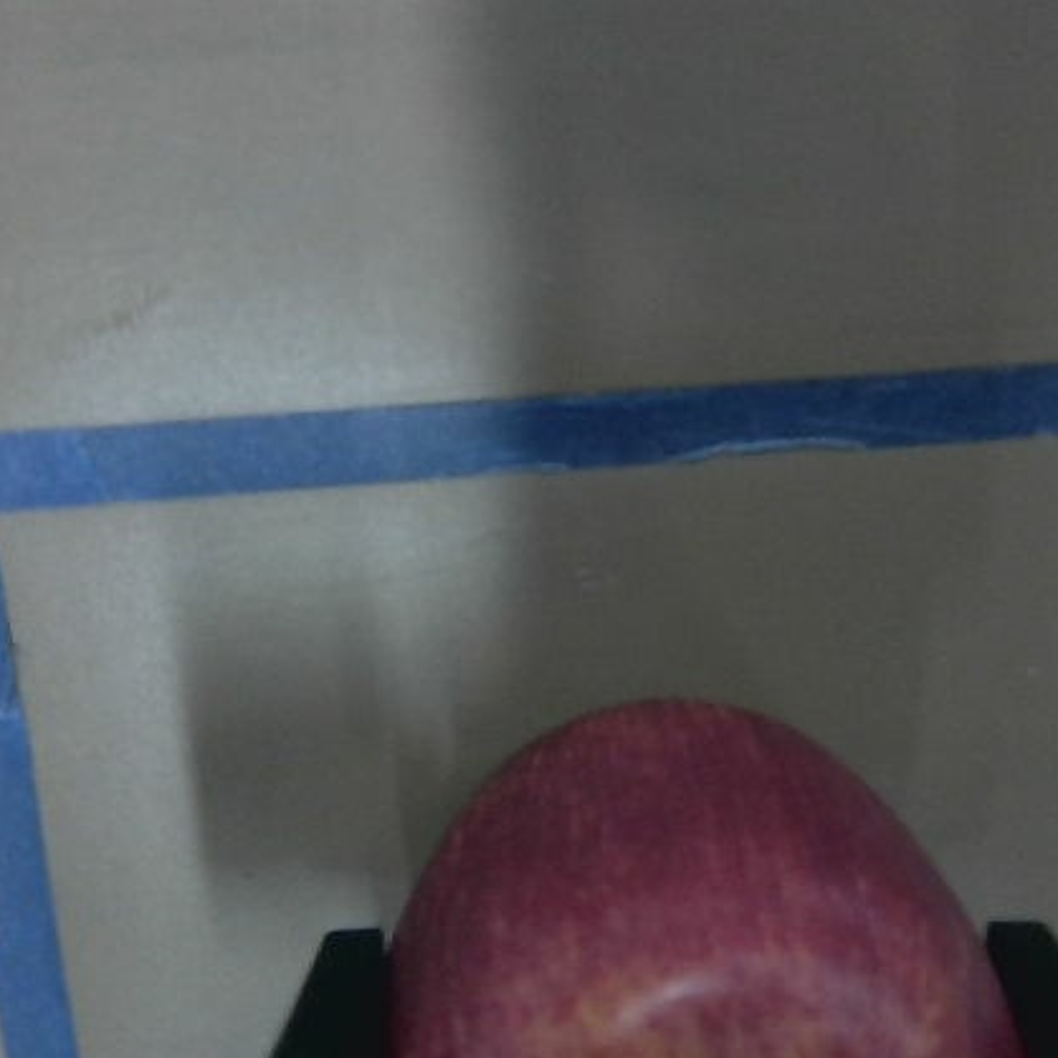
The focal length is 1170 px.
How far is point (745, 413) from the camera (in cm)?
15.3
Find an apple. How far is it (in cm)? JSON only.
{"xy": [674, 940], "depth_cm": 11.9}
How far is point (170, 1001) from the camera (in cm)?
16.1
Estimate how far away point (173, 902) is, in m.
0.158
